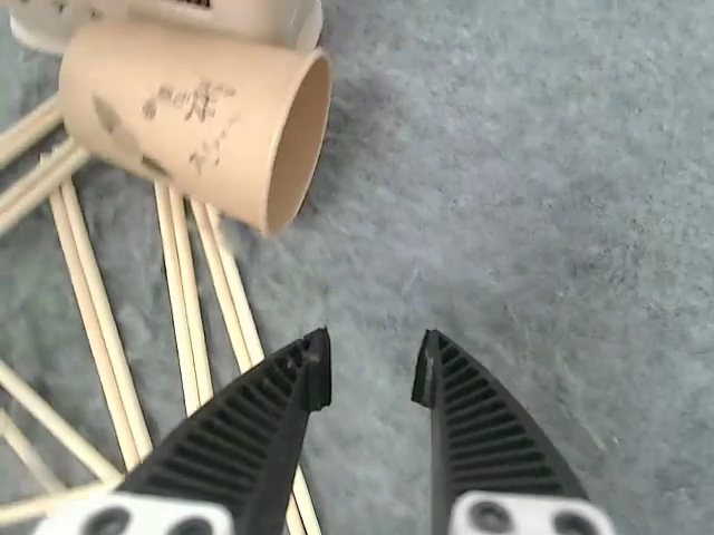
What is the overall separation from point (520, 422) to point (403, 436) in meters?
0.127

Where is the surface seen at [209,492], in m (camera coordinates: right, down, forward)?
(-0.025, 0.036, 0.080)

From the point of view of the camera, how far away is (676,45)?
11.06 inches

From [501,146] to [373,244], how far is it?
8.5cm

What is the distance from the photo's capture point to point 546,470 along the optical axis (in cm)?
8.7

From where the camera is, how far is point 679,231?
0.827 ft

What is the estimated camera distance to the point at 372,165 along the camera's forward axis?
0.246 metres

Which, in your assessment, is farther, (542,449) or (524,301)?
(524,301)

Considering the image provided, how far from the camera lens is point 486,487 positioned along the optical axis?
0.273 feet

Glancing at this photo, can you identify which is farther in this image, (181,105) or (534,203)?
(534,203)

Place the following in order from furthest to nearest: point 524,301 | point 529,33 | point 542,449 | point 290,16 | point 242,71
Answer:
1. point 529,33
2. point 524,301
3. point 290,16
4. point 242,71
5. point 542,449

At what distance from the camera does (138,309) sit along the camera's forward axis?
0.217 m

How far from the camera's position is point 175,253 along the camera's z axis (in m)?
0.222

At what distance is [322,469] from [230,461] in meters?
0.134

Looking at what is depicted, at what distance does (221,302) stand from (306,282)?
0.038m

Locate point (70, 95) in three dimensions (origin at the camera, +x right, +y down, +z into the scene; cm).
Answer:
(-11.1, -6.4, 18.8)

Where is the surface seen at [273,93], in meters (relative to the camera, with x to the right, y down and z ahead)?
(-0.032, -0.059, 0.169)

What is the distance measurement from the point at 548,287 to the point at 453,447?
0.536 feet

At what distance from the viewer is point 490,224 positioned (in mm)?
244

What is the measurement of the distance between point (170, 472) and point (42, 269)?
0.177 m

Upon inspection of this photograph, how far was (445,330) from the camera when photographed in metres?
0.229

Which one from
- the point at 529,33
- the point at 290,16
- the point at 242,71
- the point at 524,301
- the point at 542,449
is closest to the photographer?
the point at 542,449

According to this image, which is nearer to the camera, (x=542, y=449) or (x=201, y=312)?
(x=542, y=449)
